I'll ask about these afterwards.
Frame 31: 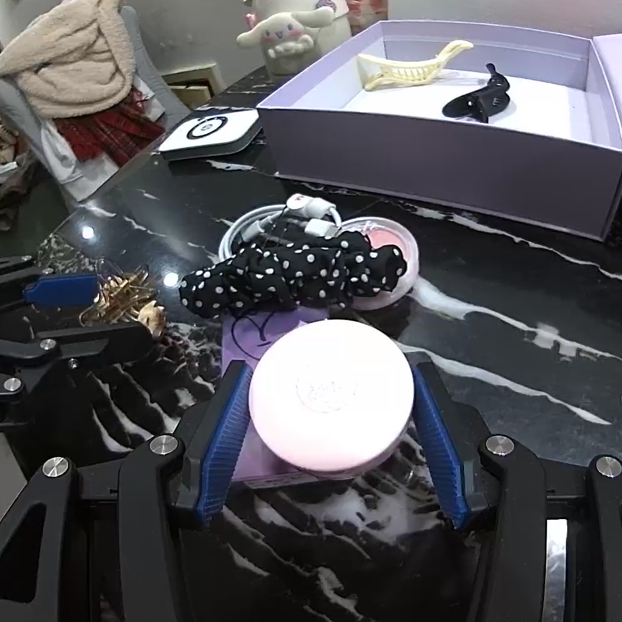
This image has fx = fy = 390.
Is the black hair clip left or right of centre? right
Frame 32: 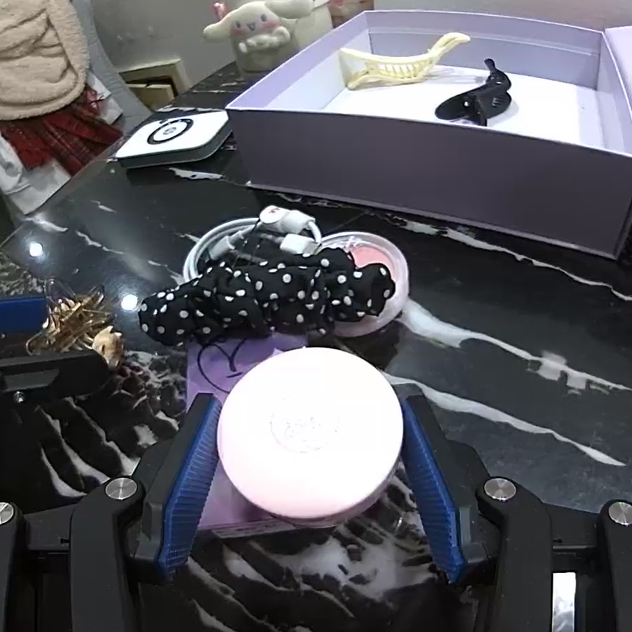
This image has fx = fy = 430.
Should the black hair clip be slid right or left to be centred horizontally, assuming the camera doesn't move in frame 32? left
